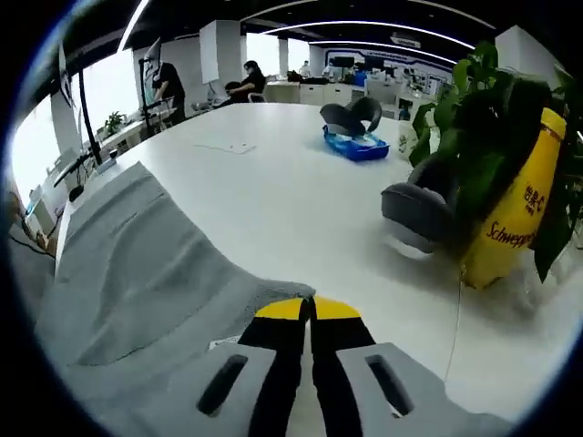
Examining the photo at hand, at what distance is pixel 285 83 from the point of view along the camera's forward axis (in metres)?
2.657

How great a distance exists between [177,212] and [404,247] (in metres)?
0.316

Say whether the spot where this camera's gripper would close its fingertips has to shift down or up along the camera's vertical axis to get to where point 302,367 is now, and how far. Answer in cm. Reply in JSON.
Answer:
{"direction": "down", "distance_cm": 7.0}

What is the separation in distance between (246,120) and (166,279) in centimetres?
66.0

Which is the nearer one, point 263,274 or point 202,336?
point 202,336

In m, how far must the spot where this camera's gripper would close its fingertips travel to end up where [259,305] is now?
0.060

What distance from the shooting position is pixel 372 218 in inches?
9.81

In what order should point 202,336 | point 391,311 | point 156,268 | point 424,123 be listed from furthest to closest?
1. point 424,123
2. point 156,268
3. point 391,311
4. point 202,336

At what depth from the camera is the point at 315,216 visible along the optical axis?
0.833ft

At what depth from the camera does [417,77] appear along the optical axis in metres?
3.889

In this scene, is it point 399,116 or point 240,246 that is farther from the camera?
point 399,116

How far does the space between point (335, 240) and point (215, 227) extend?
157mm

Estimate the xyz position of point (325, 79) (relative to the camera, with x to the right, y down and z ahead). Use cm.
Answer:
(35.2, -201.8, 243.1)

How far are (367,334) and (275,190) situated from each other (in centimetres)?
25.6

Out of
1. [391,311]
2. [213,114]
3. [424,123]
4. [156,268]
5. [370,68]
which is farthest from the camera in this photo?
[370,68]

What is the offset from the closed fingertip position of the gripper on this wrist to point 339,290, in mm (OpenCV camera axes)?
(24, 22, 46)

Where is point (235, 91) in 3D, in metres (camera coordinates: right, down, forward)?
(-0.898, -1.609, 2.102)

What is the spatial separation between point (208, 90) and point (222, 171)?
349.6 cm

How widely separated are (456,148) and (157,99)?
7.743 feet

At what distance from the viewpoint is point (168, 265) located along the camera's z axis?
0.179 m

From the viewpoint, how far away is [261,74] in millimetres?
2129

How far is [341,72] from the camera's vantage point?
4.337 meters

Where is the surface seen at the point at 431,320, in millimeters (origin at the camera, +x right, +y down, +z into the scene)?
(127, 108, 136)

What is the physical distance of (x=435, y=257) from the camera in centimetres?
19.3

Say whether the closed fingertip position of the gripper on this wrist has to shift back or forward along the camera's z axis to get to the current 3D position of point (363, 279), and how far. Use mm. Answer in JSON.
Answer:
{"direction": "forward", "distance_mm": 53}

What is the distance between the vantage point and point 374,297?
0.543 ft

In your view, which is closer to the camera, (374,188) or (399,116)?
(374,188)
